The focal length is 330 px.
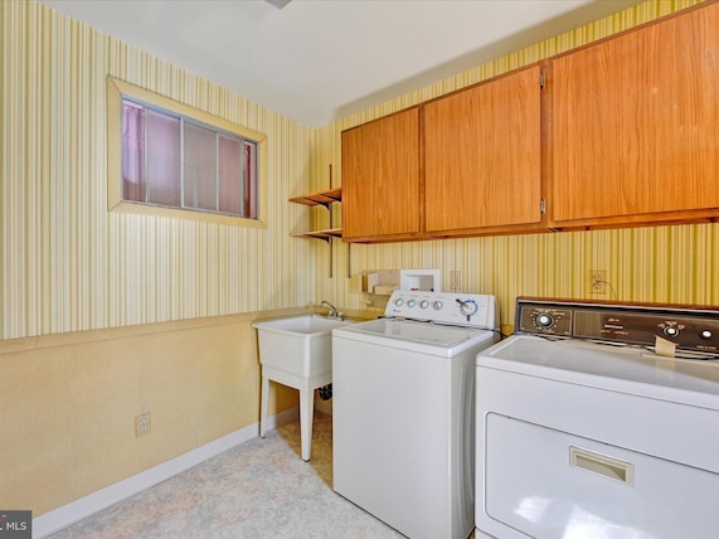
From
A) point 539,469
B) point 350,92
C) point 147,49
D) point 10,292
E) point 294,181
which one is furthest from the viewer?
point 294,181

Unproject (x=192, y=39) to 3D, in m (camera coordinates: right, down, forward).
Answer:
(-0.92, -1.26, 1.79)

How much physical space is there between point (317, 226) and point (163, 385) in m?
1.67

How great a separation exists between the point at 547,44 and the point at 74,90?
248 centimetres

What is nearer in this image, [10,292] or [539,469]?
[539,469]

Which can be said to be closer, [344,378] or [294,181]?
[344,378]

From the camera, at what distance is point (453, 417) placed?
142cm

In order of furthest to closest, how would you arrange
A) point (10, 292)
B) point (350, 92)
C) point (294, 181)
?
point (294, 181), point (350, 92), point (10, 292)

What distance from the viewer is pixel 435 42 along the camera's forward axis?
1848mm

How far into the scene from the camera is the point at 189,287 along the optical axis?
2087mm

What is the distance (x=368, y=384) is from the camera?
5.45 ft

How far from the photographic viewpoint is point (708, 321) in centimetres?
135

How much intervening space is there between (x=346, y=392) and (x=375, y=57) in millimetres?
1922

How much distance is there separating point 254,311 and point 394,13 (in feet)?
6.63

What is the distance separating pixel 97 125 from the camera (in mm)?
1695

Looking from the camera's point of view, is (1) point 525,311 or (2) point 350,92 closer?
(1) point 525,311

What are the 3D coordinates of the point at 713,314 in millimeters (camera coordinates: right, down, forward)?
(1370, 174, 1350)

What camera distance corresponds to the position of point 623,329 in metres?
1.50

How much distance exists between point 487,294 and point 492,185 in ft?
2.19

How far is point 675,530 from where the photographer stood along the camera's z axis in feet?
3.27

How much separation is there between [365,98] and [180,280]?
5.95 feet

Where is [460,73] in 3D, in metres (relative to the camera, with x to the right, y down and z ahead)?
(0.64, -1.25, 2.16)

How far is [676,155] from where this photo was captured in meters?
1.29
